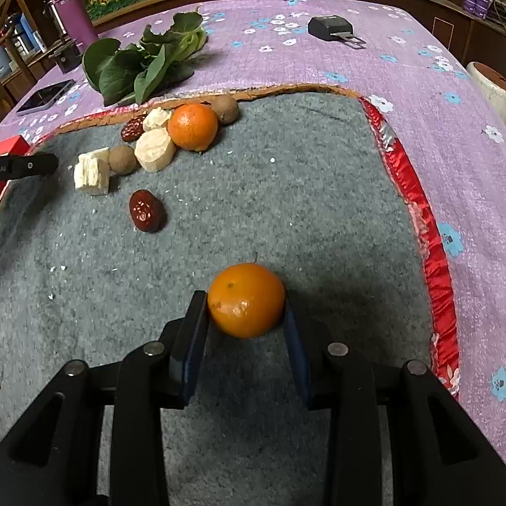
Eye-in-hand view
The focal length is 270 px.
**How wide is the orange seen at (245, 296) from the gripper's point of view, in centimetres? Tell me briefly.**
Edge to edge, the orange seen at (245, 296) spans 3.2 centimetres.

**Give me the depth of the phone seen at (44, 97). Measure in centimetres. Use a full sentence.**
The camera is separated from the phone seen at (44, 97) by 34.3 centimetres.

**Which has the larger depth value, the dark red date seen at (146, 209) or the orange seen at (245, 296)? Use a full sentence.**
Between the dark red date seen at (146, 209) and the orange seen at (245, 296), the one lying at greater depth is the dark red date.

